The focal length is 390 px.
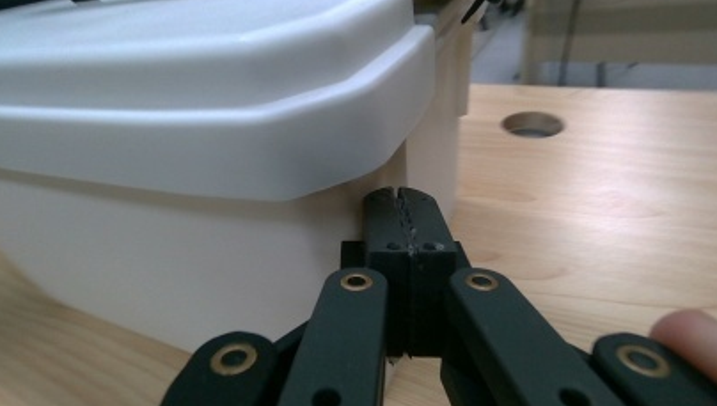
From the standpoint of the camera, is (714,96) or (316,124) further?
(714,96)

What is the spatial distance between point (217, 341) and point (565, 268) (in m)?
0.186

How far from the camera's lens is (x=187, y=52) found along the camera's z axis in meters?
0.078

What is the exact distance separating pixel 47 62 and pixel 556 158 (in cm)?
28.5

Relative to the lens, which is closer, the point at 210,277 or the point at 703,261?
the point at 210,277

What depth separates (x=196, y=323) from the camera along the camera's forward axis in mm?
169

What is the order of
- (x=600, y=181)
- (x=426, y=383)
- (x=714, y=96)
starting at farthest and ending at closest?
(x=714, y=96), (x=600, y=181), (x=426, y=383)

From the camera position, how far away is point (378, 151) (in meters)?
0.081

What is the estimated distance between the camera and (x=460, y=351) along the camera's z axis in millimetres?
73

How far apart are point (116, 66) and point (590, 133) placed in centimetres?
31.7

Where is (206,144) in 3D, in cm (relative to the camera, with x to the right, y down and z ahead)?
(-2.9, -1.1, 7.5)

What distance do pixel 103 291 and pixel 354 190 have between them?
15.8 cm

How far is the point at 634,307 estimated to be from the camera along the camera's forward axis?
0.173 m

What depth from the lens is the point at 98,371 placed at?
0.188 metres

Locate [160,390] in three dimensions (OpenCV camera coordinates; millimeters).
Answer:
(-89, 85, 175)

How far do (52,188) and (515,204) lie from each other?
23.2cm

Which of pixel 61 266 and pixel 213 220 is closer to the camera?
pixel 213 220

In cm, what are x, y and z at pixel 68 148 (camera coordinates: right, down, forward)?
(-6.9, -1.3, 9.2)

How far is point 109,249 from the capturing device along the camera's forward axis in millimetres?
158

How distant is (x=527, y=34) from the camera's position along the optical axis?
4.238 feet

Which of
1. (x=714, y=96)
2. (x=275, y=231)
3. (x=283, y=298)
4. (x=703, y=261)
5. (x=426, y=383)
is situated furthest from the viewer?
(x=714, y=96)

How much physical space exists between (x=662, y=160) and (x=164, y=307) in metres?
0.314

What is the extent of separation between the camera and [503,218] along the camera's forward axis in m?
0.233
